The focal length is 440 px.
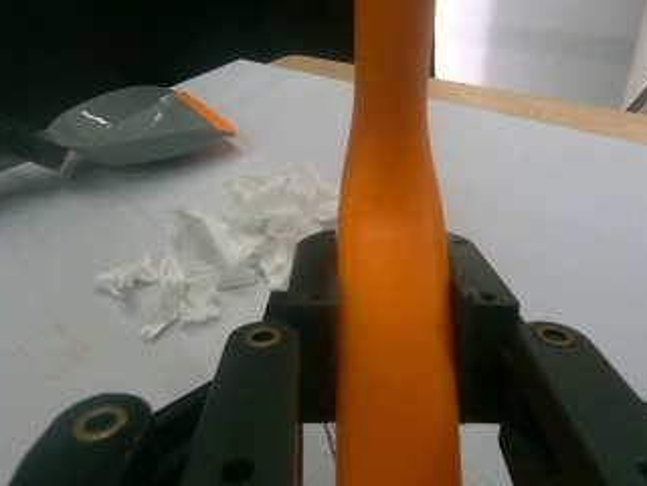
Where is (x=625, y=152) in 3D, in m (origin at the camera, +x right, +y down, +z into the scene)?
(0.240, -0.072, 0.336)

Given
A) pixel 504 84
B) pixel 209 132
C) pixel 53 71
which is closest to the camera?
pixel 209 132

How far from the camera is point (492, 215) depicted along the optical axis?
301mm

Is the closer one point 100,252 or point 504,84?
point 100,252

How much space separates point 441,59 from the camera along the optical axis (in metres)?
1.742

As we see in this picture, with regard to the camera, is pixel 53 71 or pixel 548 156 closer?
pixel 548 156

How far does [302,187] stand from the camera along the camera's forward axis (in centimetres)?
29.3

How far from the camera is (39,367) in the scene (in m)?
0.257

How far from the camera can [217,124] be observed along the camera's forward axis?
430 mm

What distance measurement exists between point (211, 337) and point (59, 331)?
10.2 cm

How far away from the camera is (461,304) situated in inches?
3.00

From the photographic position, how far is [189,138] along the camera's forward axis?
1.373ft

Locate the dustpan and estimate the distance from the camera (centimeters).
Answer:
[122, 124], 48.3 centimeters

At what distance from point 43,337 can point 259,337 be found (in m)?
0.264

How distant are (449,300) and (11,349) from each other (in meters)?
0.289

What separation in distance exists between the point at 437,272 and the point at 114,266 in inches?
11.65

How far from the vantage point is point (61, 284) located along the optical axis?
0.314m

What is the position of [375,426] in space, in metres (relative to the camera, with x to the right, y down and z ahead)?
(0.009, 0.030, 0.073)
